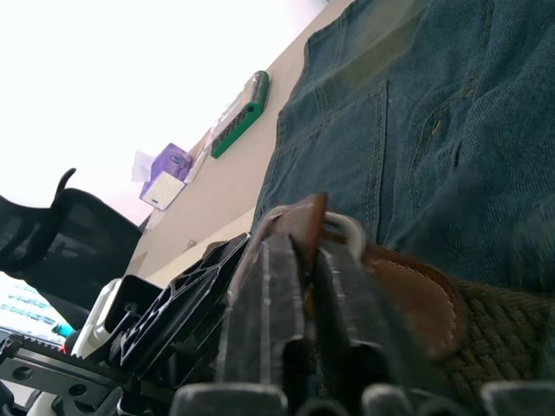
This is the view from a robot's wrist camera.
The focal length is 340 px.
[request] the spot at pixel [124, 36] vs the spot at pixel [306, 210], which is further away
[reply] The spot at pixel [124, 36]
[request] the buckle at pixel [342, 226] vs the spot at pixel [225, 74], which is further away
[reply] The spot at pixel [225, 74]
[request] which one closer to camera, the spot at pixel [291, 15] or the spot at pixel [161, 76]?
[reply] The spot at pixel [291, 15]
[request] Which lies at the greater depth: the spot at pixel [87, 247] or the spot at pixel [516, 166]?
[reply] The spot at pixel [87, 247]
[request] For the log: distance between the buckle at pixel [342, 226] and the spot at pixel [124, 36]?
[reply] 948 mm
